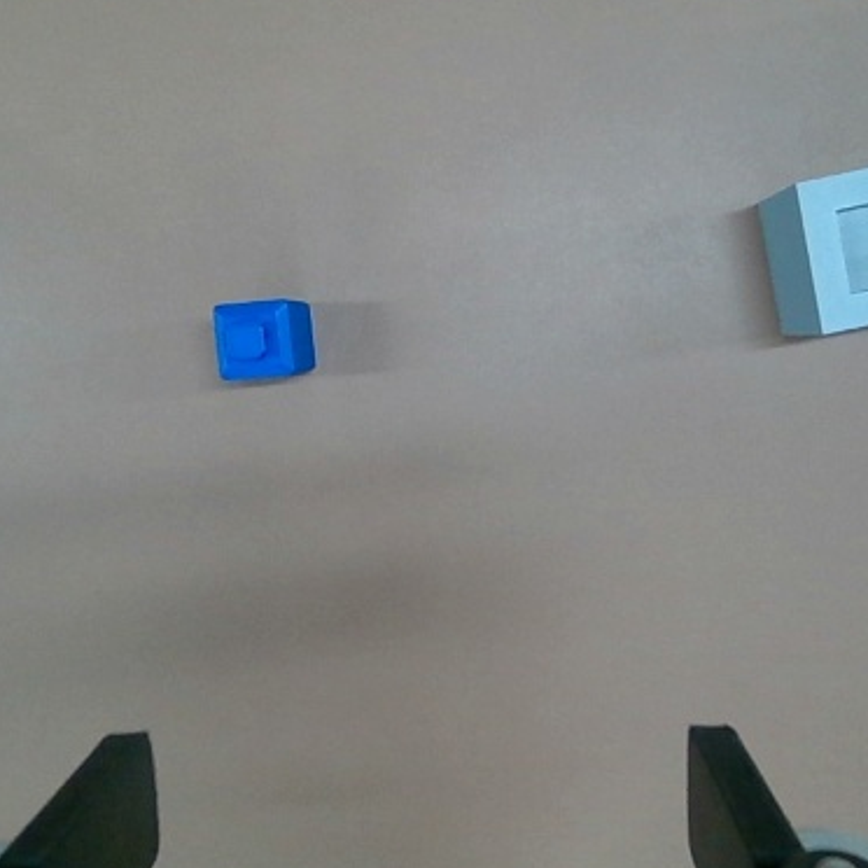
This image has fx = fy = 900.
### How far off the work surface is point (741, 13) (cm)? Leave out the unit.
0.0

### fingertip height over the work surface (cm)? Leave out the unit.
46.2

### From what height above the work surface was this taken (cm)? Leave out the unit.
61.2

